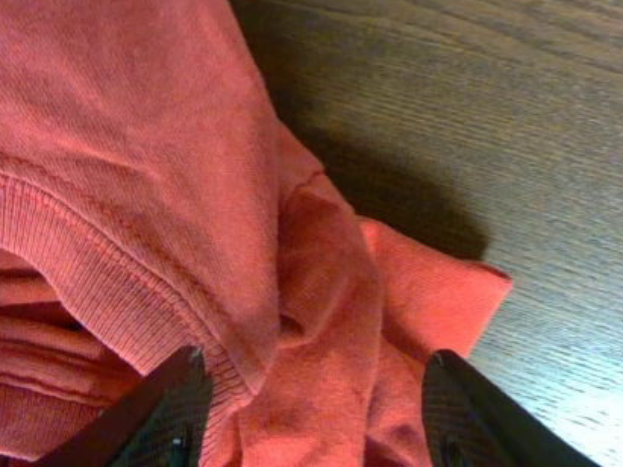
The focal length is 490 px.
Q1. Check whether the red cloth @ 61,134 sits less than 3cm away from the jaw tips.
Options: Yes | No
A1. No

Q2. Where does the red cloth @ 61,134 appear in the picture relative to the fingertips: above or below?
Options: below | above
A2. above

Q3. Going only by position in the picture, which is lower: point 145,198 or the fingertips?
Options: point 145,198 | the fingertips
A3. the fingertips

